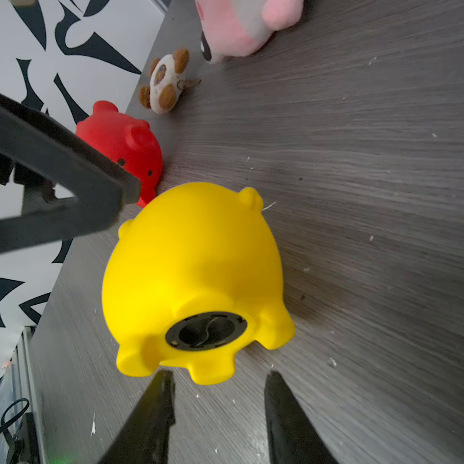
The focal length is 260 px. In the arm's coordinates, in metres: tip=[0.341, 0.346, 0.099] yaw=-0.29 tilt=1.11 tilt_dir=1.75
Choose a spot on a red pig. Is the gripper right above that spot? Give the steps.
Red pig: pixel (119, 134)
Going straight down, the gripper lands at: (324, 380)
Offset right in the picture ≈ -0.159 m
Offset up in the picture ≈ 0.222 m
Picture right, in the arm's axes = (cos(yaw), sin(yaw)) = (cos(-0.29), sin(-0.29)) = (0.958, -0.286)
Picture up, in the arm's axes = (-sin(yaw), cos(yaw)) = (0.286, 0.958)
Move = offset right * picture right + offset up * picture up = -0.159 * (0.958, -0.286) + 0.222 * (0.286, 0.958) = (-0.089, 0.258) m
New position = tip + move = (0.341, 0.346) + (-0.089, 0.258) = (0.252, 0.604) m
Length of the move = sqrt((-0.089)^2 + 0.258^2) = 0.273 m
Lined up (within 0.02 m)? 0.273 >= 0.02, so no
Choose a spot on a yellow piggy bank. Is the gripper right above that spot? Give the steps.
Yellow piggy bank: pixel (193, 281)
Going straight down, the gripper lands at: (324, 380)
Offset right in the picture ≈ -0.013 m
Offset up in the picture ≈ 0.036 m
Picture right, in the arm's axes = (cos(yaw), sin(yaw)) = (cos(-0.29), sin(-0.29)) = (0.958, -0.286)
Picture up, in the arm's axes = (-sin(yaw), cos(yaw)) = (0.286, 0.958)
Move = offset right * picture right + offset up * picture up = -0.013 * (0.958, -0.286) + 0.036 * (0.286, 0.958) = (-0.002, 0.038) m
New position = tip + move = (0.341, 0.346) + (-0.002, 0.038) = (0.339, 0.384) m
Length of the move = sqrt((-0.002)^2 + 0.038^2) = 0.038 m
Lined up (within 0.02 m)? 0.038 >= 0.02, so no
